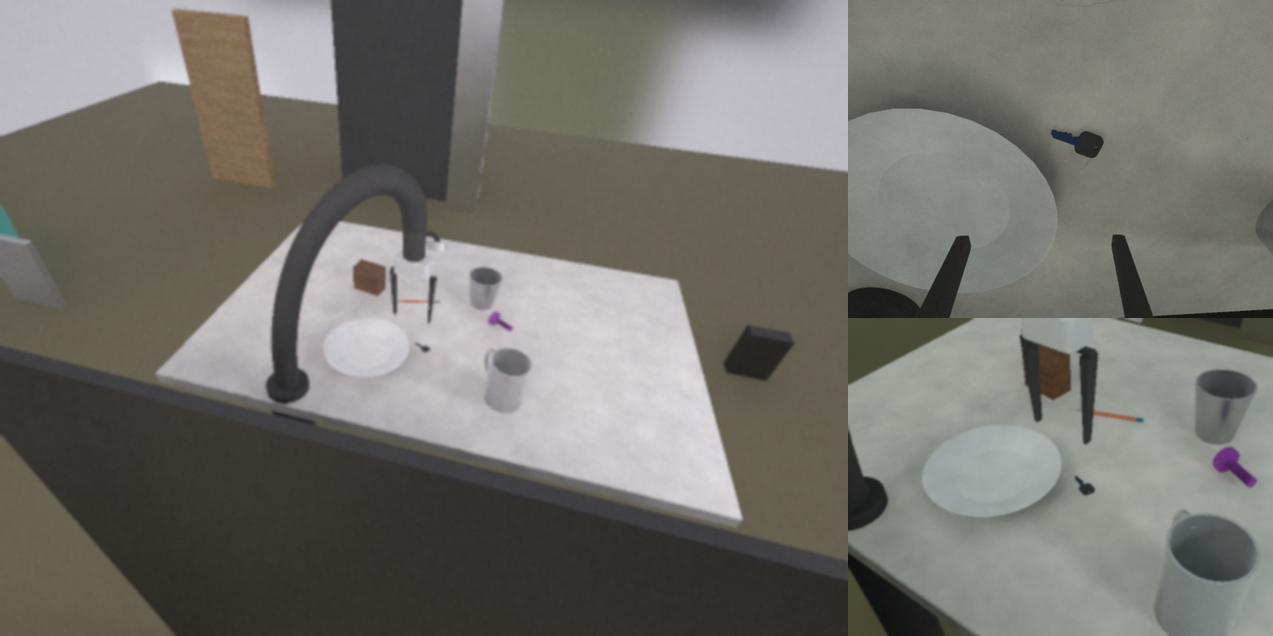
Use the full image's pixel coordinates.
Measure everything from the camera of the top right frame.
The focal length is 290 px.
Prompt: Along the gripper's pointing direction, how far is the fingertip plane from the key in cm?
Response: About 8.9 centimeters.

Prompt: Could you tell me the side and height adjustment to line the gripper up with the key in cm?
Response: Right by 2.8 centimeters, up by 1.1 centimeters.

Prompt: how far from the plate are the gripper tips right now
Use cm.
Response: About 13.3 centimeters.

